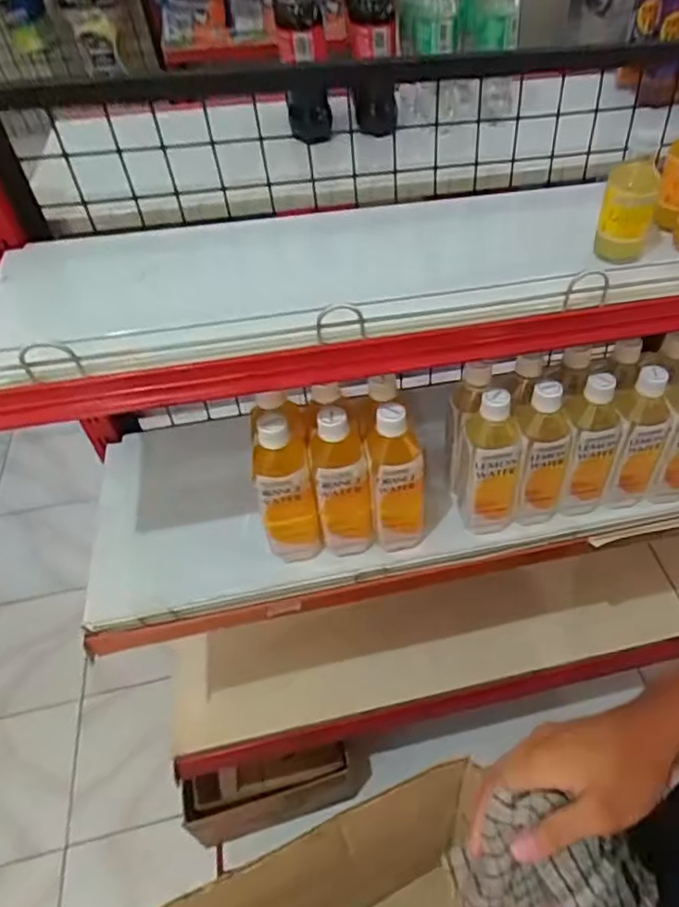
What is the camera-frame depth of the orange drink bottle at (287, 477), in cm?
70.5
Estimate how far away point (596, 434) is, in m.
0.716
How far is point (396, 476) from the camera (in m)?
0.686
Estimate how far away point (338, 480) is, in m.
0.678
